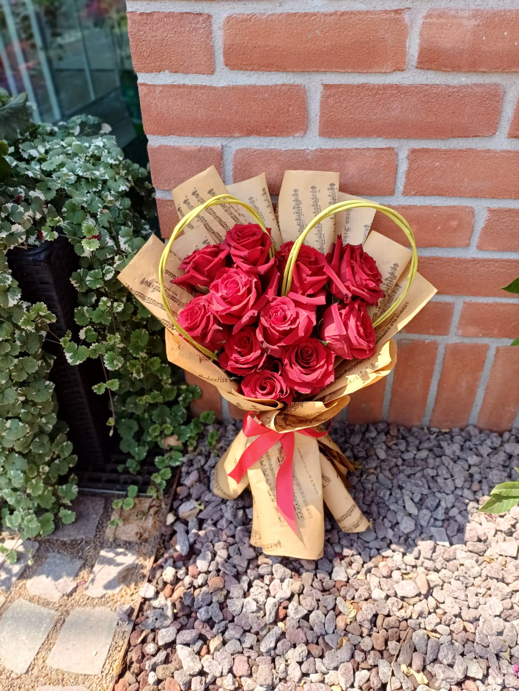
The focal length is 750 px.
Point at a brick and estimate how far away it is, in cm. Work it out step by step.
Location: (316, 41)
Edge pixels: (223, 43), (406, 40)
Apparent span = sqrt((406 - 223)^2 + (43 - 40)^2) = 183 px
True span ≈ 22.2 cm
Distance from the camera = focal length * true span / apparent span = 750 * 22.2 / 183 = 91.0 cm
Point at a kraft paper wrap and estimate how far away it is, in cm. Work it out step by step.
Location: (277, 415)
Edge pixels: (260, 175), (310, 556)
Apparent span = sqrt((310 - 260)^2 + (556 - 175)^2) = 384 px
True span ≈ 50.2 cm
Distance from the camera = focal length * true span / apparent span = 750 * 50.2 / 384 = 98.0 cm
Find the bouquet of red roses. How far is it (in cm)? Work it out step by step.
Location: (282, 331)
Edge pixels: (263, 176), (307, 558)
Apparent span = sqrt((307 - 263)^2 + (558 - 176)^2) = 385 px
True span ≈ 47.7 cm
Distance from the camera = focal length * true span / apparent span = 750 * 47.7 / 385 = 92.9 cm
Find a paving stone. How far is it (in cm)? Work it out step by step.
Location: (84, 640)
Edge pixels: (63, 670), (107, 607)
Apparent span = sqrt((107 - 63)^2 + (670 - 607)^2) = 77 px
True span ≈ 10.2 cm
Distance from the camera = focal length * true span / apparent span = 750 * 10.2 / 77 = 99.4 cm
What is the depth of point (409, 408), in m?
1.200
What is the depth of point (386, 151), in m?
0.972
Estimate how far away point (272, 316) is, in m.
0.867
